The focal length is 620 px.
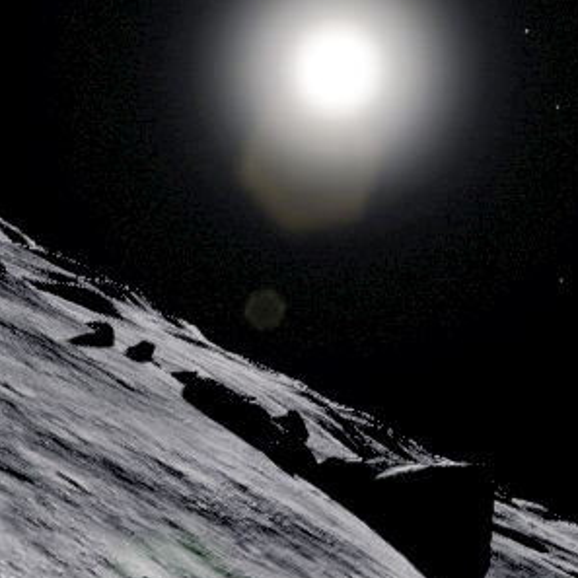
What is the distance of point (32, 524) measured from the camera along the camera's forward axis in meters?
9.28

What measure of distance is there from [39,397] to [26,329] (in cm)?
1339

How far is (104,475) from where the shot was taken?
13.9 m

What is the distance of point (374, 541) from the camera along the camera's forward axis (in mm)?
25480

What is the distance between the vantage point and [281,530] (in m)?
17.4

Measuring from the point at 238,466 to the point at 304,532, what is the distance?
5504 mm

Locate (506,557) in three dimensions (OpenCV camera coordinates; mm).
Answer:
(25528, 32259, 71743)

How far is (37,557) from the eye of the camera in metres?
8.29

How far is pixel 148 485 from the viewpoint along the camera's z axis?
49.0 feet

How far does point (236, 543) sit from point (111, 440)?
568cm

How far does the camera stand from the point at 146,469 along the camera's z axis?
16304mm

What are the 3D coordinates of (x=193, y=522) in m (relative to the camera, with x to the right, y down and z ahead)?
(-2.26, 5.53, 13.77)

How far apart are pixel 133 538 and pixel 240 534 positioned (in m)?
4.38

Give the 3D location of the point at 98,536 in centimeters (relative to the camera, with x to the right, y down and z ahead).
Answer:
(-336, 439, 1019)

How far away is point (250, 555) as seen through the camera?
13434mm

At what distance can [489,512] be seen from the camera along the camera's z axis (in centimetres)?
3390

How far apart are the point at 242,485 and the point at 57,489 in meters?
10.1

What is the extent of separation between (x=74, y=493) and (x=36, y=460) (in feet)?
4.64
